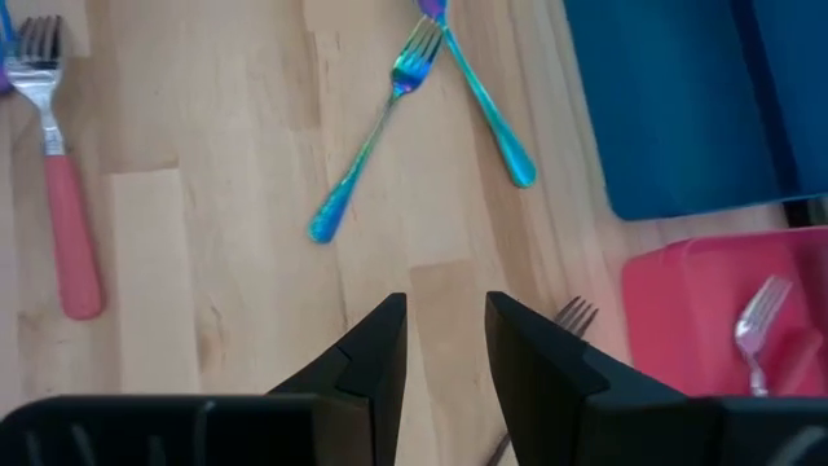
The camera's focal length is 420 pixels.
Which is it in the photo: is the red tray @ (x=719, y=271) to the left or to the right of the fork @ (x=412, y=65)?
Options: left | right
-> right
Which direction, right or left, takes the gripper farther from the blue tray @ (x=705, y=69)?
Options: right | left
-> left
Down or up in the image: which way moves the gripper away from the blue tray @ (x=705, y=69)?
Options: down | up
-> down
